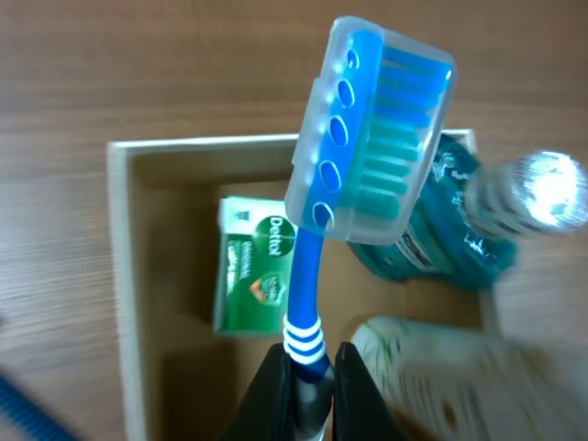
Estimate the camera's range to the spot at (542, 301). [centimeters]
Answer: about 33.6 centimeters
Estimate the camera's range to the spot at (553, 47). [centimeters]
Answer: about 37.3 centimeters
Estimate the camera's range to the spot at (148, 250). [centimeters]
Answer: about 26.9 centimeters
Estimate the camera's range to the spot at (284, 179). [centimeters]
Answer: about 29.5 centimeters
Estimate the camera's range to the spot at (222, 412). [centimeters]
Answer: about 26.7 centimeters
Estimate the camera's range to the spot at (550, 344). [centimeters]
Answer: about 33.3 centimeters
